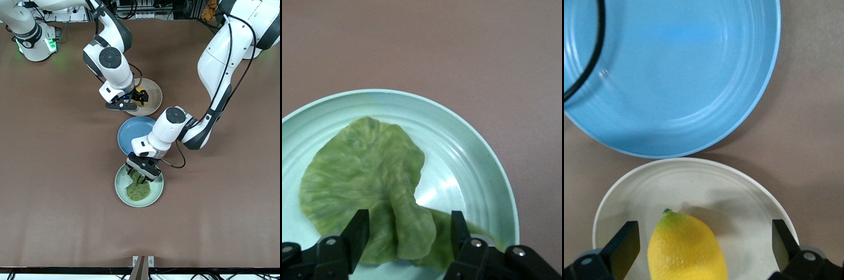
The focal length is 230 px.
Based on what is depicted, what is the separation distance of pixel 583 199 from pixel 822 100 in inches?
9.90

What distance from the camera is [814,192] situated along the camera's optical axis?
19.7 cm

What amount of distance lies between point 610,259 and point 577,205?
0.16 m

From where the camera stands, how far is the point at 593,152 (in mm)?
228

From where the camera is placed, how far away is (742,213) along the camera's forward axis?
0.650ft

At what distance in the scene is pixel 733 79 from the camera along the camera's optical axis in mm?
177

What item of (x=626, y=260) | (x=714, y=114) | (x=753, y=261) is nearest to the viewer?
(x=626, y=260)

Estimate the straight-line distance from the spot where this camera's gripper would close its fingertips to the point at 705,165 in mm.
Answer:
48

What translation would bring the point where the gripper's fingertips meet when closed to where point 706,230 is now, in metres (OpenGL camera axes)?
(0.001, -0.015, -0.025)

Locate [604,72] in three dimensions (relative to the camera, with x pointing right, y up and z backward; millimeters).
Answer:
(-84, 58, -198)

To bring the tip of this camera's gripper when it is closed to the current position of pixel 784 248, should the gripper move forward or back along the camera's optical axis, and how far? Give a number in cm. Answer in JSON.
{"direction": "back", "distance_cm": 4.8}

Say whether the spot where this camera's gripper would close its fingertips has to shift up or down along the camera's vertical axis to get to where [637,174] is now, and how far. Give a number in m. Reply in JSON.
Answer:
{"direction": "up", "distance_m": 0.030}

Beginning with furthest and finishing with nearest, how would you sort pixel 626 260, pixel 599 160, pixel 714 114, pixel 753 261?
1. pixel 599 160
2. pixel 753 261
3. pixel 714 114
4. pixel 626 260

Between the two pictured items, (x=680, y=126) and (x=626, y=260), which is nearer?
(x=626, y=260)

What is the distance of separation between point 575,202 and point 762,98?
0.720 ft

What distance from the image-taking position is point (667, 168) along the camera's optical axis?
19.9 centimetres

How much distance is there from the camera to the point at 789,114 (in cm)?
18.8

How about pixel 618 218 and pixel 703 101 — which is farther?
pixel 618 218

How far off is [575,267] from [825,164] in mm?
188

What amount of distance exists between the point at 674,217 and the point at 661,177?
3.7 centimetres

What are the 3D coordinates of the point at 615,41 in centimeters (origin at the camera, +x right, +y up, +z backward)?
(-7.3, 8.2, -19.2)

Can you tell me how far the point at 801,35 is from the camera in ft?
0.57

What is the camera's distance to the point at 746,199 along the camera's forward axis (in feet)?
0.64

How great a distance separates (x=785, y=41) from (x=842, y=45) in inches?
1.78

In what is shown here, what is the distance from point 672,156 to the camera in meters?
0.19

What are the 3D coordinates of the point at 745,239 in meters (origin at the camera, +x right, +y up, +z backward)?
(0.038, -0.091, -0.204)

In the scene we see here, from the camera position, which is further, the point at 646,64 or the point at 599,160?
the point at 599,160
